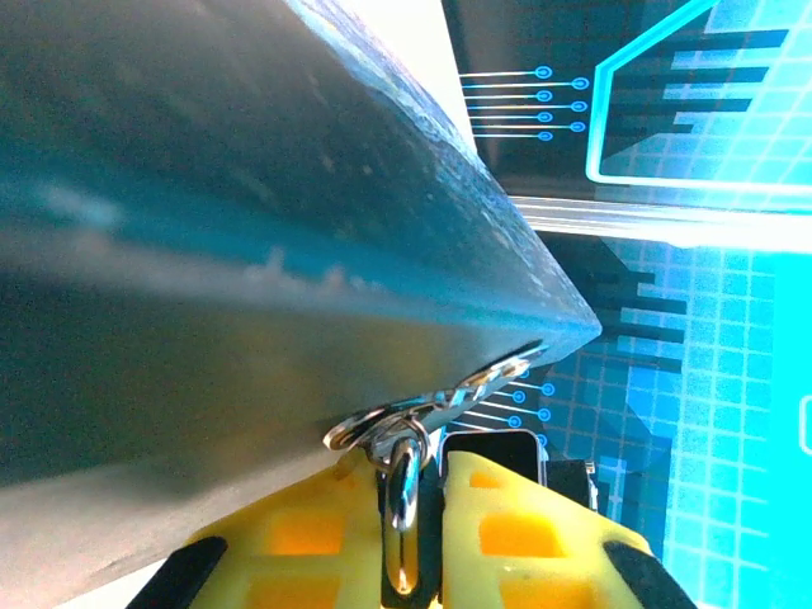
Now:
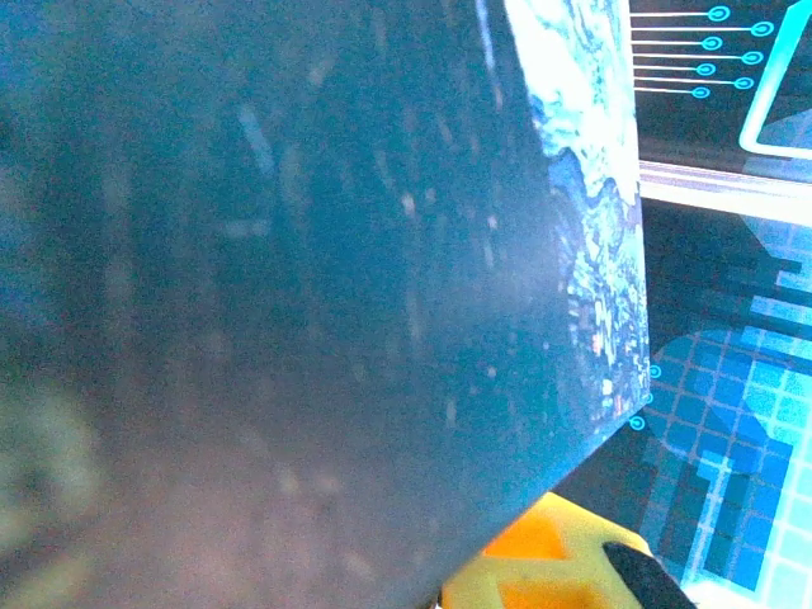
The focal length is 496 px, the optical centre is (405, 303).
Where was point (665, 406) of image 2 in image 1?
[562, 420]
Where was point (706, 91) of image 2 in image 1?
[549, 135]
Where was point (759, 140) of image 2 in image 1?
[601, 172]
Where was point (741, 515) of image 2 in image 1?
[640, 511]
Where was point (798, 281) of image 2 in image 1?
[654, 289]
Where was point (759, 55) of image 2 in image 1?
[583, 104]
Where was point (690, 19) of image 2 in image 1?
[522, 77]
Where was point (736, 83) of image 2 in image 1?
[571, 127]
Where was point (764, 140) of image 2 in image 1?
[605, 172]
